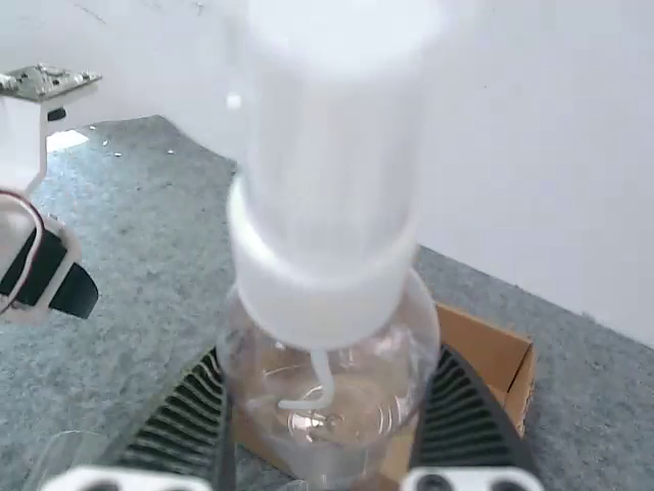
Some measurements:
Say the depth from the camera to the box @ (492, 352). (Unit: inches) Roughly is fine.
about 14 inches
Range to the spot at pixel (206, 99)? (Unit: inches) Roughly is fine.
about 26 inches
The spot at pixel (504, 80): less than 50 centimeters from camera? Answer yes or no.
yes
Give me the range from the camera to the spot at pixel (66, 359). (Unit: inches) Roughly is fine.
about 13 inches
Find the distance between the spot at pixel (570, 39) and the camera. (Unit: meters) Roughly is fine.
about 0.38 meters
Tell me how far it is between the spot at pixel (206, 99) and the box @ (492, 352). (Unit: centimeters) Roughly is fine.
about 51 centimeters
